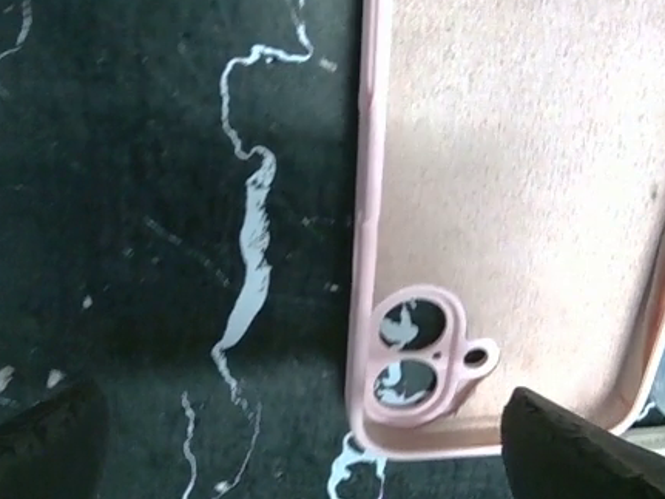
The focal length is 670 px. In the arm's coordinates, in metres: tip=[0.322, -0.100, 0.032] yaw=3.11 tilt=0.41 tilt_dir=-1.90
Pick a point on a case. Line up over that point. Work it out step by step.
Case: pixel (545, 51)
Spot straight below the gripper: (296, 362)
Error right in the image ≈ 0.050 m
Error up in the image ≈ 0.071 m
Image right, in the arm's axes = (cos(yaw), sin(yaw)) = (cos(3.11), sin(3.11)) = (-1.000, 0.032)
Image up, in the arm's axes = (-sin(yaw), cos(yaw)) = (-0.032, -1.000)
Move = error right × image right + error up × image up = 0.050 × (-1.000, 0.032) + 0.071 × (-0.032, -1.000) = (-0.052, -0.069) m
New position = tip + move = (0.322, -0.100) + (-0.052, -0.069) = (0.270, -0.169) m
Distance to move = √((-0.052)² + (-0.069)²) = 0.086 m
Already lined up (within 0.02 m)? 0.086 ≥ 0.02, so no
